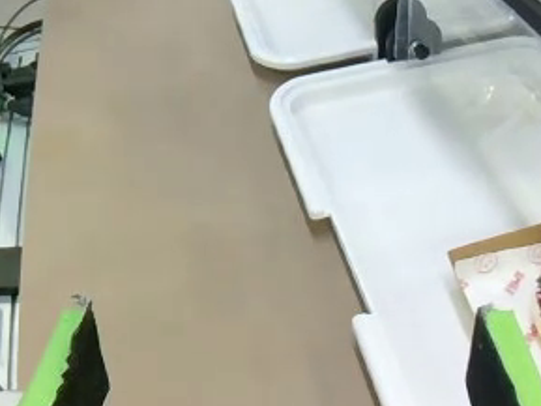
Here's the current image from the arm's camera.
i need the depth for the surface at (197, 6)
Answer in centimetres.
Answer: The camera is 81.7 centimetres from the surface at (197, 6).
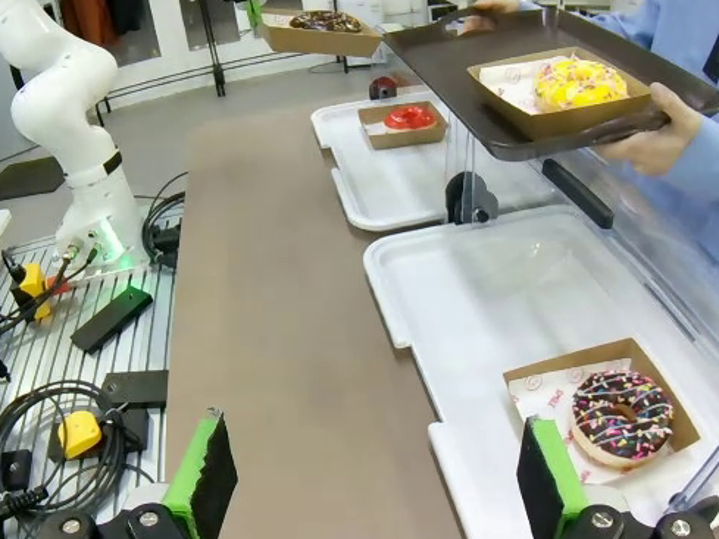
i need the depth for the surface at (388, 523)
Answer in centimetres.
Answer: The camera is 39.1 centimetres from the surface at (388, 523).
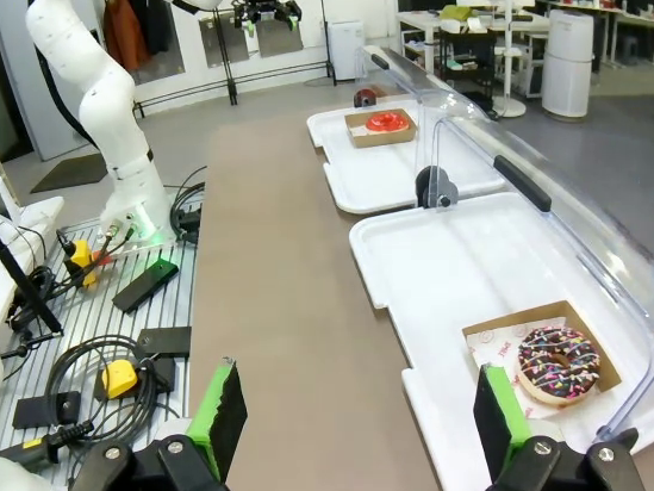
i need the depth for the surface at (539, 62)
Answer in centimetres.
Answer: The camera is 330.4 centimetres from the surface at (539, 62).
